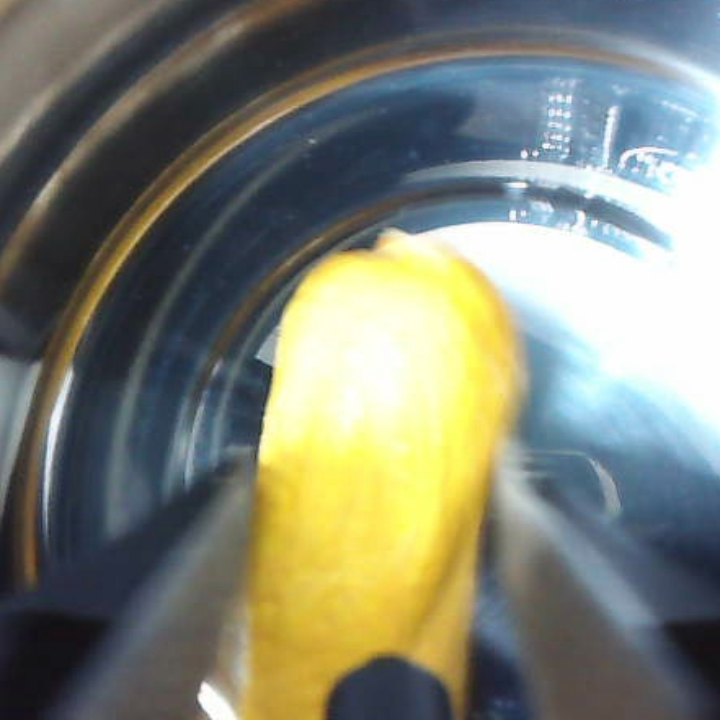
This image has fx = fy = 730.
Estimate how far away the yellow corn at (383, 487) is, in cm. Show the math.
Real size ~ 3.8 cm
Opposite edges: (257, 465), (485, 505)
Size in pixels = sqrt((485 - 257)**2 + (505 - 465)**2) = 231 px
Distance from the camera = focal length * real size / size in pixels = 730 * 3.8 / 231 = 12.0 cm
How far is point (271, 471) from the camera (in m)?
0.120
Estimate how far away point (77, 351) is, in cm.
16.1
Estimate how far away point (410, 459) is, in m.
0.115
